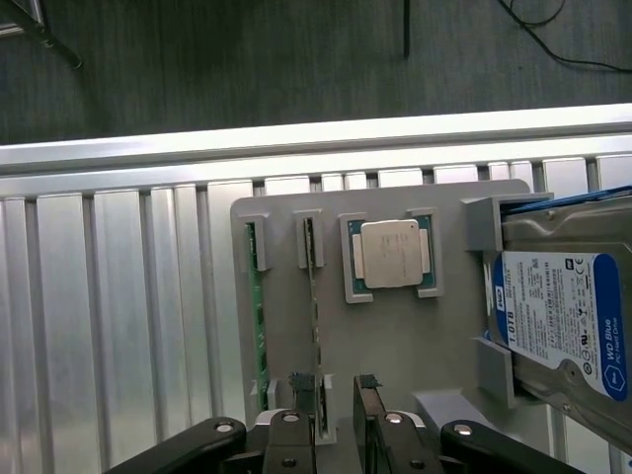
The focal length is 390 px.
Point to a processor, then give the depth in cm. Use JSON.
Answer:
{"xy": [393, 254], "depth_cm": 25.2}

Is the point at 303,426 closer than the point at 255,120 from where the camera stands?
Yes

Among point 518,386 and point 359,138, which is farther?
point 359,138

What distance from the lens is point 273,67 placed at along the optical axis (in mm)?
1130

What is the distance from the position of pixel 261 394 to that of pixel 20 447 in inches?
6.93

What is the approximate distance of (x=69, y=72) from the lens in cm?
110.7

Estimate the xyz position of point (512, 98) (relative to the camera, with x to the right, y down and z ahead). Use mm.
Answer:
(593, -432, 1161)

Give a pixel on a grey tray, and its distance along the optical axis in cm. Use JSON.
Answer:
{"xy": [395, 335], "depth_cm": 26.4}

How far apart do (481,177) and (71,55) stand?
1218 millimetres

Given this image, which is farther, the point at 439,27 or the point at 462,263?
the point at 439,27

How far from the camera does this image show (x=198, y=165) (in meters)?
0.272

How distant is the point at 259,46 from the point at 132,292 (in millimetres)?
1055

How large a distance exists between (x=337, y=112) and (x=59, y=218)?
971 mm

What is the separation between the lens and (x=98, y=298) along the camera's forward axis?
0.270 meters

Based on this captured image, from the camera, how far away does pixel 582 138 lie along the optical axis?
11.07 inches

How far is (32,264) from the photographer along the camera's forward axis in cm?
26.8

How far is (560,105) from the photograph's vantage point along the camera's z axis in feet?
3.831

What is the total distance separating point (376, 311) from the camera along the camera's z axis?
26.4 centimetres

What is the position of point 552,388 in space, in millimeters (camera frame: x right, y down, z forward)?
(120, 75, 195)

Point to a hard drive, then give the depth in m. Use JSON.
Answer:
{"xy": [563, 321], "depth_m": 0.182}
